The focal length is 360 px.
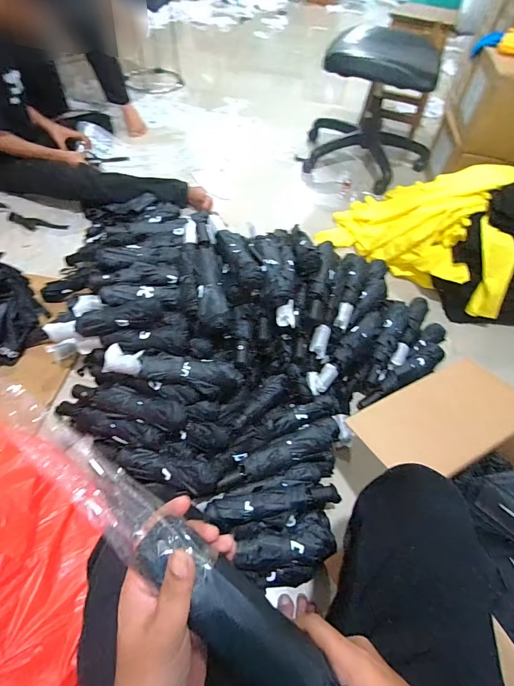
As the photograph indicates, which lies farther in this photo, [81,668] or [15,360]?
[15,360]

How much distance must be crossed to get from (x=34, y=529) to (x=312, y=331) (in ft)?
2.221

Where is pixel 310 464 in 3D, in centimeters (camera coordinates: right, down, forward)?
(11.6, 26.4, 79.3)

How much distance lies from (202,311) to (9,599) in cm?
55.6

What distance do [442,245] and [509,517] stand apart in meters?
0.753

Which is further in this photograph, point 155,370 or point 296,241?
point 296,241

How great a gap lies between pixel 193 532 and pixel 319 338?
67.9 cm

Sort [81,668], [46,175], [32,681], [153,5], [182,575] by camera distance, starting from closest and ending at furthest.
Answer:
[182,575], [81,668], [32,681], [46,175], [153,5]

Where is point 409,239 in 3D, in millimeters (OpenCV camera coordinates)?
(497, -338, 1165)

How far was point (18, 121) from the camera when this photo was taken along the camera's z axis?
4.333 ft

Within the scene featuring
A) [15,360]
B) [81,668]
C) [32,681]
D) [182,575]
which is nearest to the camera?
[182,575]

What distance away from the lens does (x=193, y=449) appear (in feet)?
2.522

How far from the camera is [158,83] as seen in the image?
221.4 centimetres

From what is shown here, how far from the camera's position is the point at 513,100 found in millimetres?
1182

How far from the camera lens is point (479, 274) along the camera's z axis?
1.063 m

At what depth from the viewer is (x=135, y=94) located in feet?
6.438

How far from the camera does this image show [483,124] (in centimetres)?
129.5

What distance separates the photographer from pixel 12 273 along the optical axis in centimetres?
99.0

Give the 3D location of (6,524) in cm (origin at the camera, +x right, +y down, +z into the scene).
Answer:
(-33.7, 24.4, 50.0)

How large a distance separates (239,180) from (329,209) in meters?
0.421

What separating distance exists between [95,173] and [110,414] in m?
1.015

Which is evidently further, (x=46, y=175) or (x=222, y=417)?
(x=46, y=175)

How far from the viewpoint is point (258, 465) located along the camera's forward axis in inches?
30.44
